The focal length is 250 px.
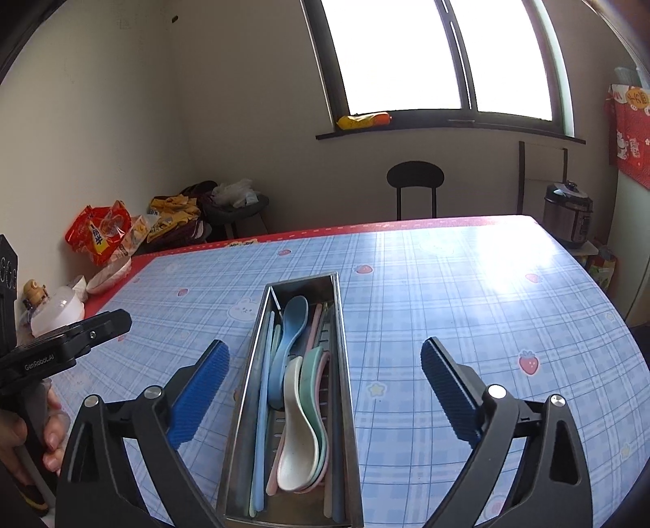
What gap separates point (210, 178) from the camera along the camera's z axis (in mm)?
1279

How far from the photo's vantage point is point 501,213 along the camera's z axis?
1.07 meters

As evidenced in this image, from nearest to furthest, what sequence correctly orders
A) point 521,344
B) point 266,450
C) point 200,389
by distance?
point 200,389
point 266,450
point 521,344

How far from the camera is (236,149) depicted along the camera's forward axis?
117.5 centimetres

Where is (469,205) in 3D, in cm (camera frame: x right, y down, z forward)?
(75.3, -33.4, 109.7)

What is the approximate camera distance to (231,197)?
108.0 centimetres

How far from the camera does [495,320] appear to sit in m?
0.24

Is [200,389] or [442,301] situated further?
[442,301]

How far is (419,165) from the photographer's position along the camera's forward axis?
35.44 inches

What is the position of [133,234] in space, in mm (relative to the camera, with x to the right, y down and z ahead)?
(-759, -144, 778)

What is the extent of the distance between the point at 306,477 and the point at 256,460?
0.185 ft

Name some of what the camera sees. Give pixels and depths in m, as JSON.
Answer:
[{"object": "green spoon", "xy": [315, 365], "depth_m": 0.218}]

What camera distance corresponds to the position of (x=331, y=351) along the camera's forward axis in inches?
9.57

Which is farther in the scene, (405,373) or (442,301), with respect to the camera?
(442,301)

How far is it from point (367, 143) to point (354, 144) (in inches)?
2.61

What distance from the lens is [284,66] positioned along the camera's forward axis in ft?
3.00

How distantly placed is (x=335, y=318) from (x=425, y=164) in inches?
35.12

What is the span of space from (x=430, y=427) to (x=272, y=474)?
0.13m
